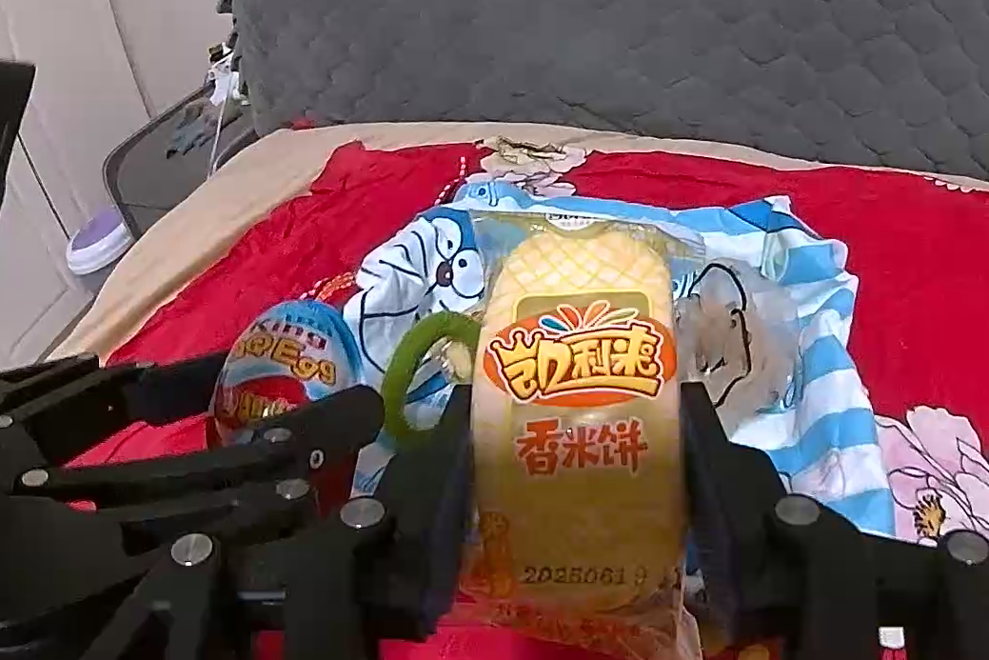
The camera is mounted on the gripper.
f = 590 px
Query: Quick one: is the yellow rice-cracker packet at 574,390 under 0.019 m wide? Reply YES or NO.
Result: NO.
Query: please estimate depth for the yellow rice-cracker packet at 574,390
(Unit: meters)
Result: 0.105 m.
